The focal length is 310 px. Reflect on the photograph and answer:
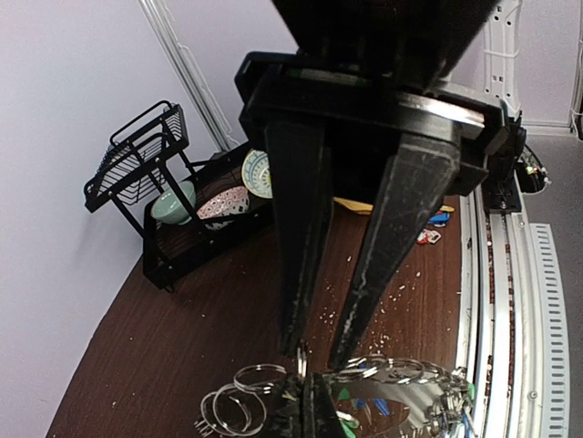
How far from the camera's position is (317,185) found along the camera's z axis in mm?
89

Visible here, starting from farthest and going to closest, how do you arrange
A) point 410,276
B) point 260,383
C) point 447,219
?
point 447,219
point 410,276
point 260,383

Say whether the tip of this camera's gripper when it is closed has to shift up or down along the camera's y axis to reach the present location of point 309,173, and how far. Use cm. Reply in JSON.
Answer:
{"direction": "up", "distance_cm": 6.8}

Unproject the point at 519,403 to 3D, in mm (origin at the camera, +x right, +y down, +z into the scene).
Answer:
(261, 209, 259)

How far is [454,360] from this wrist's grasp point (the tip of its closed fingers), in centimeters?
32.8

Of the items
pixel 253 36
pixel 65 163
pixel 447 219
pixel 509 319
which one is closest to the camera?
pixel 509 319

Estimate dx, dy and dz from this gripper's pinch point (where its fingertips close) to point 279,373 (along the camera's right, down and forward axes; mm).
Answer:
(-31, 152, 304)

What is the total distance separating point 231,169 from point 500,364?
709mm

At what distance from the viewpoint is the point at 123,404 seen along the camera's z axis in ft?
1.386

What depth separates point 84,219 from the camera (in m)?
0.562

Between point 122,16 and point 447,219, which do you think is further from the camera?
point 122,16

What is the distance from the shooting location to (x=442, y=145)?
0.082 m

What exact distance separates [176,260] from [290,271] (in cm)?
50.0

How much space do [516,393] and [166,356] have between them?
53.8 centimetres

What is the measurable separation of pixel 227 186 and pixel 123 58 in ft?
1.450

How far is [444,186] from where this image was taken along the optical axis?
0.269ft

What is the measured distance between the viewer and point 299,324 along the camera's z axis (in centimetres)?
9.5

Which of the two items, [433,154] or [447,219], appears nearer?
[433,154]

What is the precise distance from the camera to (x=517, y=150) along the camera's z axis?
0.405 meters

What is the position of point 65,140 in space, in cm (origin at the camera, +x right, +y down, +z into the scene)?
(-50.4, -18.8, 50.5)

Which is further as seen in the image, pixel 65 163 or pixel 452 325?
pixel 65 163

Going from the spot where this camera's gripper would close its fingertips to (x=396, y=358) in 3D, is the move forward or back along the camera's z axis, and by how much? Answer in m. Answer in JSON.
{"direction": "forward", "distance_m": 0.266}

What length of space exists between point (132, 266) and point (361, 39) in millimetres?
773

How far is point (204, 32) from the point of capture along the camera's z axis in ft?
2.238

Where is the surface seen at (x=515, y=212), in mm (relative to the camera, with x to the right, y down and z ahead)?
(367, -27, 435)

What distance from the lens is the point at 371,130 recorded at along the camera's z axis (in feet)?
0.289

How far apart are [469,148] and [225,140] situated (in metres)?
0.947
